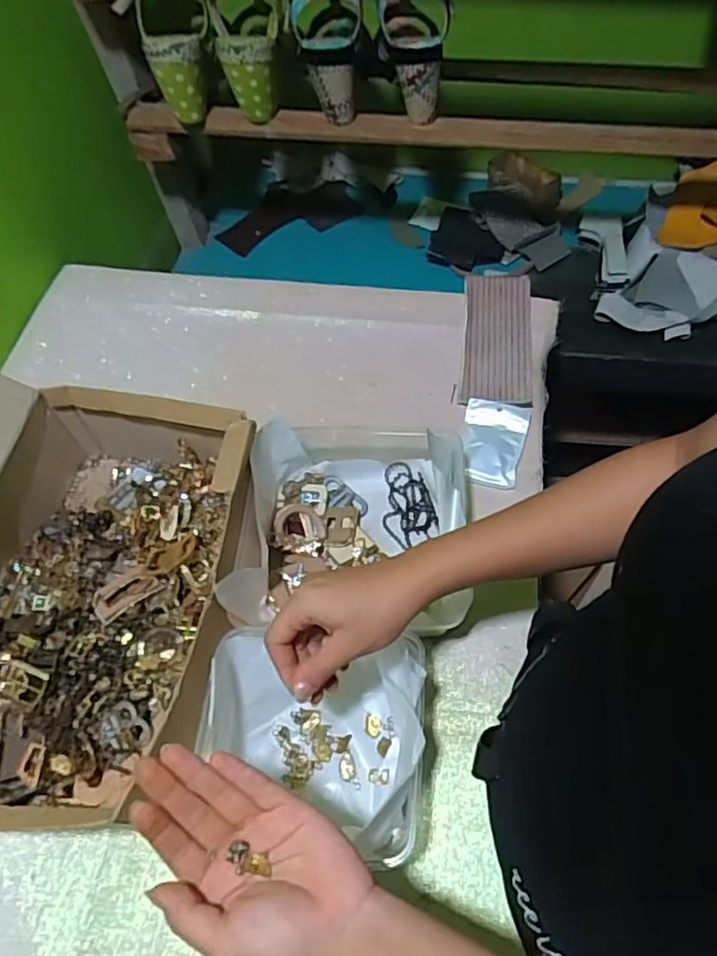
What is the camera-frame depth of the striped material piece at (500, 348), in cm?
72.4
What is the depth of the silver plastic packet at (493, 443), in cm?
66.3
